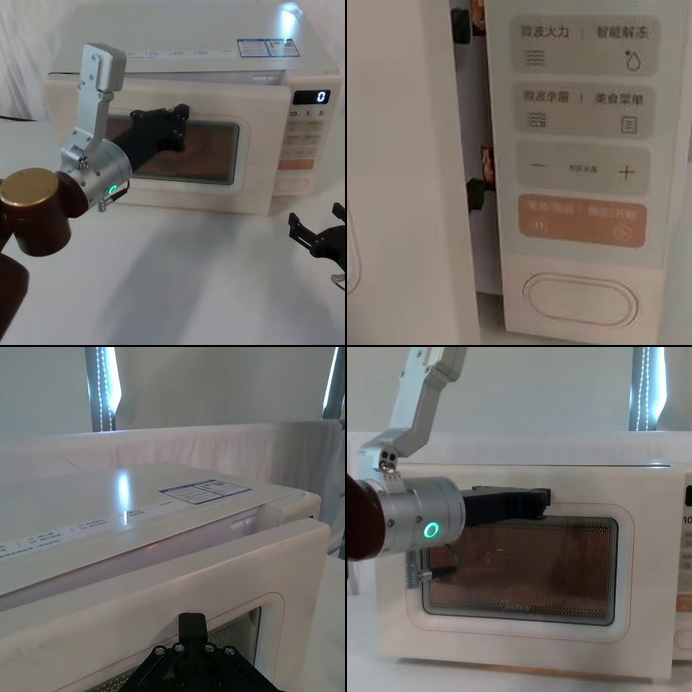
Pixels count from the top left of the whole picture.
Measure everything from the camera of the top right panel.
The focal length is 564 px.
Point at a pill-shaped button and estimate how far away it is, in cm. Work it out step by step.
Position in the image: (581, 299)
Edge pixels: (523, 293), (637, 306)
Apparent span = √((637 - 523)² + (306 - 293)²) = 115 px
Real span ≈ 5.6 cm
Depth = focal length · real span / apparent span = 564 · 5.6 / 115 = 27.5 cm
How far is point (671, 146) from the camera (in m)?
0.228
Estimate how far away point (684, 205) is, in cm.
43.8
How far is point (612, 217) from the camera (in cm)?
25.1
